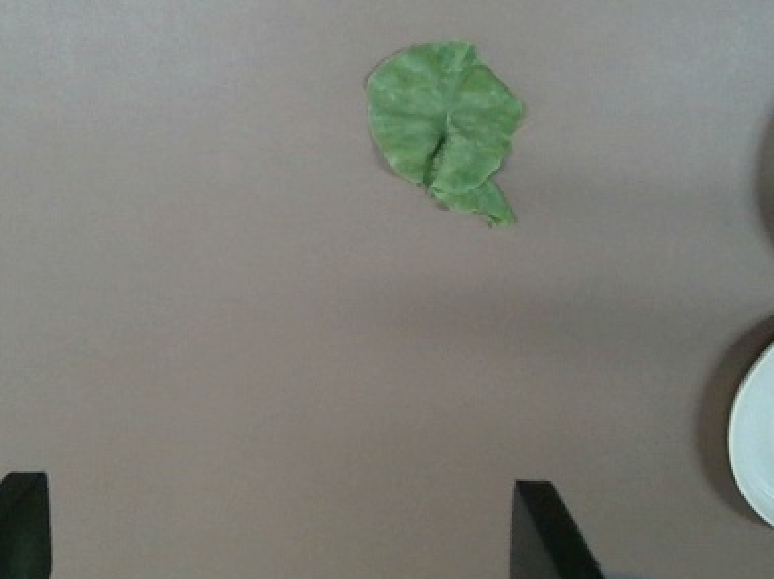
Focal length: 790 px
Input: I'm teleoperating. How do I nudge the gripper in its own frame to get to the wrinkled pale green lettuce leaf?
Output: Right by 9.1 cm, up by 10.2 cm and forward by 41.4 cm.
